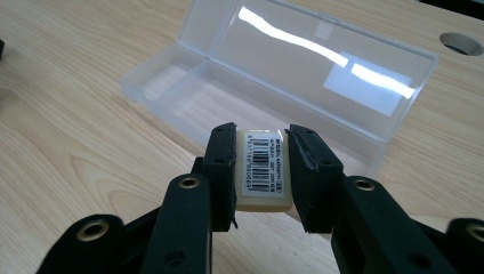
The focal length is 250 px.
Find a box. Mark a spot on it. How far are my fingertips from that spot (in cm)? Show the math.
Where the fingertips would meet: at (261, 151), depth ≈ 11.2 cm
Box: at (267, 66), depth ≈ 22.1 cm
Ahead = object depth − fingertip depth = 22.1 − 11.2 = 10.9 cm
Right of the fingertips ≈ 1.4 cm
Down from the fingertips ≈ -6.9 cm
Distance = √(ahead² + right² + down²) = √(10.9² + 1.4² + (-6.9)²) = 13.0 cm
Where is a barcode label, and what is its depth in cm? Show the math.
Position in the image: (263, 175)
Edges: (243, 164), (282, 164)
Apparent size = 282 − 243 = 39 px
Actual size ≈ 1.5 cm
Depth = focal length × actual size ÷ apparent size = 250 × 1.5 ÷ 39 = 9.6 cm
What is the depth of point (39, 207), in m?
0.16
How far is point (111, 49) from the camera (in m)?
0.26
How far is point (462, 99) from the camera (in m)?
0.24
